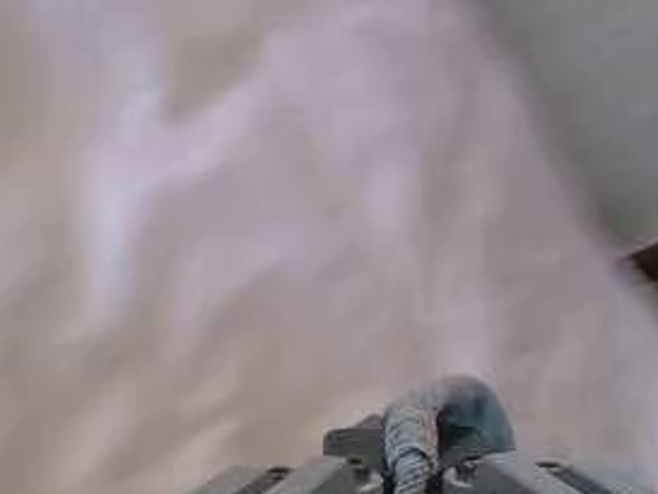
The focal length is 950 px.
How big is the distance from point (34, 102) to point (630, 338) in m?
1.271

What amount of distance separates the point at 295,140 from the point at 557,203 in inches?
34.19

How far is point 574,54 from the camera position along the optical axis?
3.561 m

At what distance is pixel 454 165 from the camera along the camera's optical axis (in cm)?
109.4

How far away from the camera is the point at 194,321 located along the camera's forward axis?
1.828 feet

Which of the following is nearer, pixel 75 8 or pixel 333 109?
pixel 75 8

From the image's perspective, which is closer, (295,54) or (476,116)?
(295,54)

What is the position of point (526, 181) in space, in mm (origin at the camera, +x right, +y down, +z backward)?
(288, -96, -1379)

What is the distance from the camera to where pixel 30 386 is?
0.428m

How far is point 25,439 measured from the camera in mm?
414

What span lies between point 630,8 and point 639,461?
2.572m

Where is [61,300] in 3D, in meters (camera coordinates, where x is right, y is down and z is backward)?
(-0.132, 0.026, -0.471)

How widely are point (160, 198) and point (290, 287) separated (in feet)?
0.400

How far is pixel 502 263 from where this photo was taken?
3.618 ft

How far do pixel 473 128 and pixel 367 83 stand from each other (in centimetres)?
30.7

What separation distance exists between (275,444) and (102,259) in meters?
0.163

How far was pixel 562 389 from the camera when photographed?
111.1 cm

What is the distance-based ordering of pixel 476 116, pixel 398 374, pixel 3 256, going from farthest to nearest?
pixel 476 116 > pixel 398 374 > pixel 3 256

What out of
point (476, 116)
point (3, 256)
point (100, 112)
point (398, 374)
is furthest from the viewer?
point (476, 116)

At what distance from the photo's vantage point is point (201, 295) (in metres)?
0.572

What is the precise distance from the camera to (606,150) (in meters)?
3.732

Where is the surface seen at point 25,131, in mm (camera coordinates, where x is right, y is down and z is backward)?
(-160, -61, -502)

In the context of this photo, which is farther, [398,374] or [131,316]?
[398,374]
